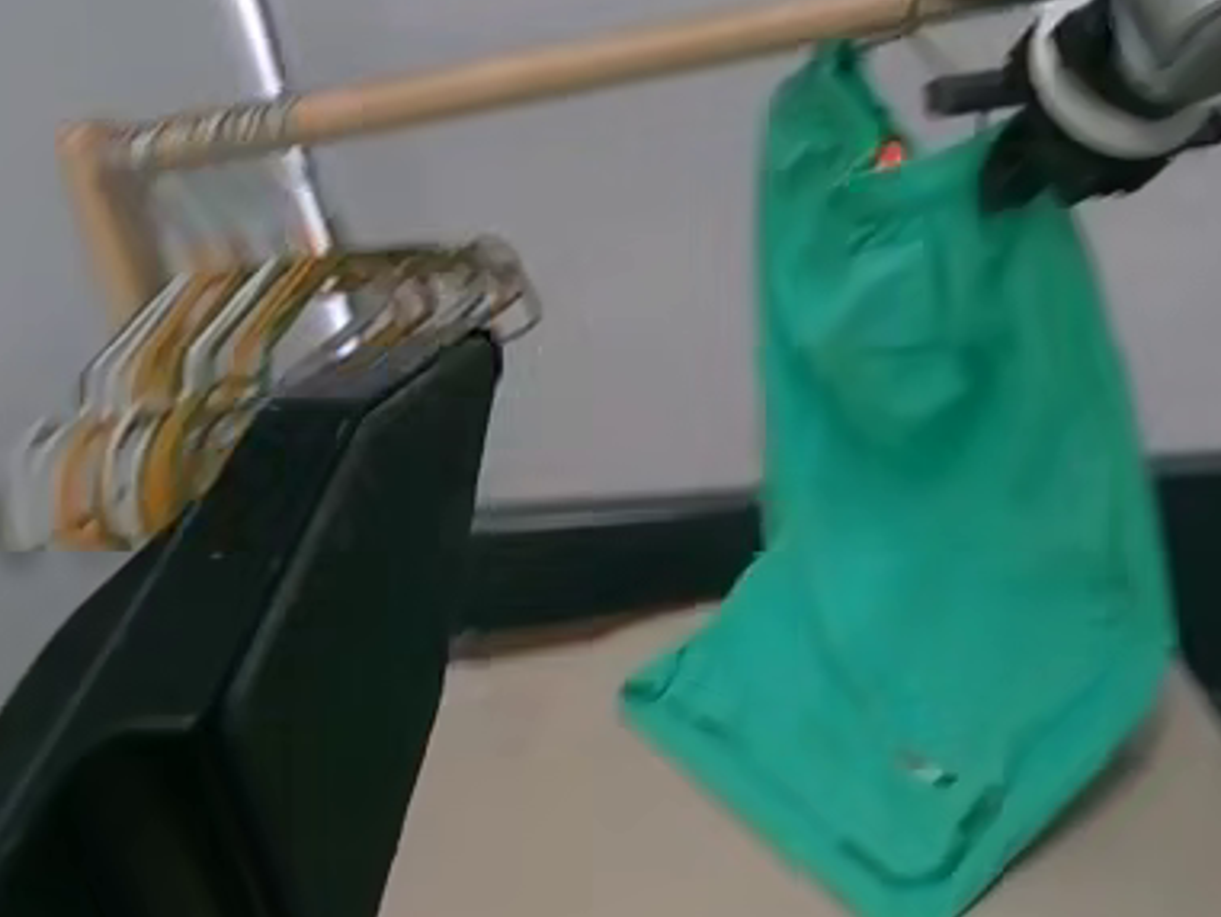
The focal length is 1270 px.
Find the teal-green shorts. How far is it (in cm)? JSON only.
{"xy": [943, 521], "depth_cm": 57.4}
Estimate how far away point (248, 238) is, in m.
0.666
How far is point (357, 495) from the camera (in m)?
0.073
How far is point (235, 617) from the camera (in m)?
0.063
